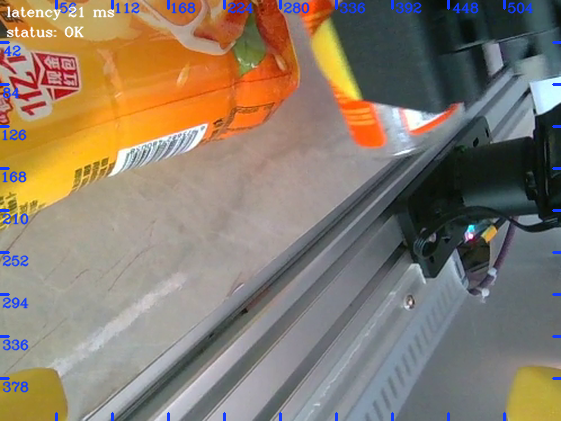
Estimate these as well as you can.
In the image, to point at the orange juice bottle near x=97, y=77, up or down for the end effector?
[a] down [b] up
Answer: [b] up
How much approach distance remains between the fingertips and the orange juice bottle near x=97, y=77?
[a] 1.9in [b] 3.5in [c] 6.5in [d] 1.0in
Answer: [a] 1.9in
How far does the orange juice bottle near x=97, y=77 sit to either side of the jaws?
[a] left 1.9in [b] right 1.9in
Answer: [a] left 1.9in
